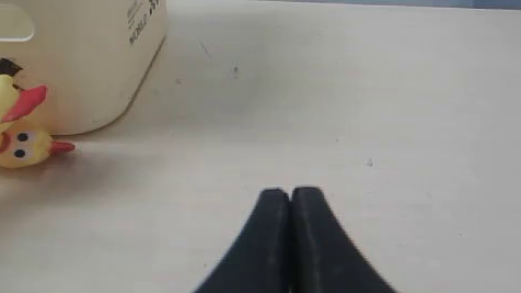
(1) Which way must you shift to be aligned with the small chicken at (23,146): left or right?
Options: left | right
Solution: left
(2) What distance along the pointing axis separates the jaws from the small chicken at (23,146)?
Options: 67 millimetres | 126 millimetres | 240 millimetres
Solution: 240 millimetres
